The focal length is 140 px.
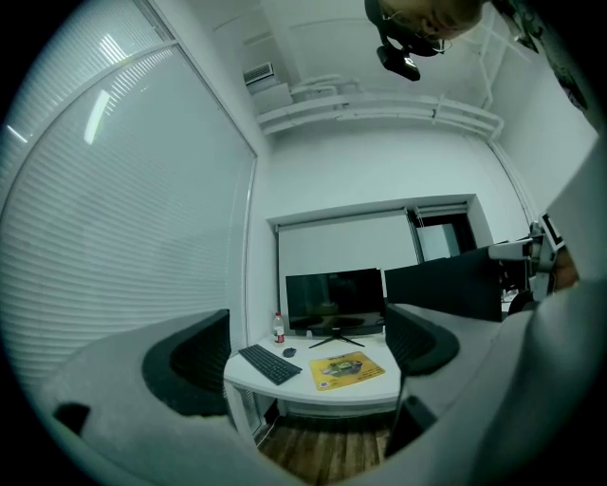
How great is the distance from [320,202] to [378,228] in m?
0.58

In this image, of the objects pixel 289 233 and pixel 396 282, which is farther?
pixel 289 233

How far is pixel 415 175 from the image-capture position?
1099mm

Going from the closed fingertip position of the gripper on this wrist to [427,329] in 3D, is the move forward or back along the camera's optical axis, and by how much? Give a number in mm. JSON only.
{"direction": "back", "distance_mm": 54}

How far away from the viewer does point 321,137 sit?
4.956 ft

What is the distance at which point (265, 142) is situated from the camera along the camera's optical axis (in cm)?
140.7

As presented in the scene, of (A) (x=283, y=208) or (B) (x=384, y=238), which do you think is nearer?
(B) (x=384, y=238)

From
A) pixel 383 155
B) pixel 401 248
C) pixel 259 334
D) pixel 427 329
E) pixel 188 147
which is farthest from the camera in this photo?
pixel 383 155

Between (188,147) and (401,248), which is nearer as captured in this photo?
(188,147)

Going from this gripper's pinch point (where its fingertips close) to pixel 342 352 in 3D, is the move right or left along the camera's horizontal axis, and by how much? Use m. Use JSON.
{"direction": "right", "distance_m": 0.190}

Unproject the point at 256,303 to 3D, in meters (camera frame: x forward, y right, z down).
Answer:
(0.976, -0.369, 0.459)

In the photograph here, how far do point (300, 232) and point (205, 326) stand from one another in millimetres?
1303

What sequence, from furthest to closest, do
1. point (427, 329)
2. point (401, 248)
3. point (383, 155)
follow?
point (383, 155) > point (401, 248) > point (427, 329)

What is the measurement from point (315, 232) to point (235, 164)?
0.88 metres

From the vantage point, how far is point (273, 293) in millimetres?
1238

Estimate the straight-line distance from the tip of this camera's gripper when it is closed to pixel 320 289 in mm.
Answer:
800

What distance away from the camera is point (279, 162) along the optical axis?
1.51 m

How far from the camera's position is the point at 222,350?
0.08m

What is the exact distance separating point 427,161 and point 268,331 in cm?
220.1

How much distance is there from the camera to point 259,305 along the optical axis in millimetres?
1004

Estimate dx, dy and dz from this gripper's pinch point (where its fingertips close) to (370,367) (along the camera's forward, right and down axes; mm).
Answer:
(361, 268, 498)

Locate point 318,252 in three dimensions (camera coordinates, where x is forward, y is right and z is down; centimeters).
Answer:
(127.2, 10.3, 10.7)

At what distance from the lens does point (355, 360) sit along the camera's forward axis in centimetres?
55.7

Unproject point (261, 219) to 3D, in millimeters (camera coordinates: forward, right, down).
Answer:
(1228, -401, -189)

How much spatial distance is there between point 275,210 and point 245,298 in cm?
81.4

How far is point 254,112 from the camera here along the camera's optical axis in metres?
1.18

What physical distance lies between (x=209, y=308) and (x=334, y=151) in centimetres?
172.8
